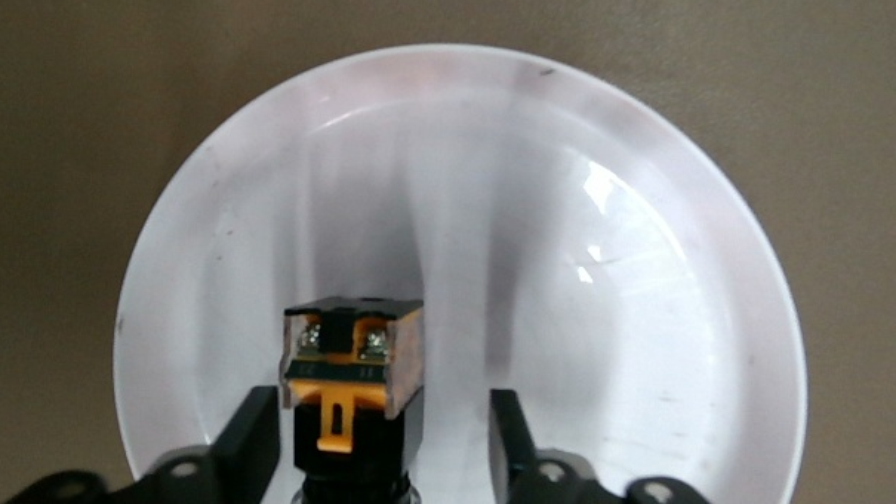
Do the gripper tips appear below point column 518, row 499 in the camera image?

No.

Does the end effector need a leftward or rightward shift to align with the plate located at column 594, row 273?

Right.

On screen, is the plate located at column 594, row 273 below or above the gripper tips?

Above.

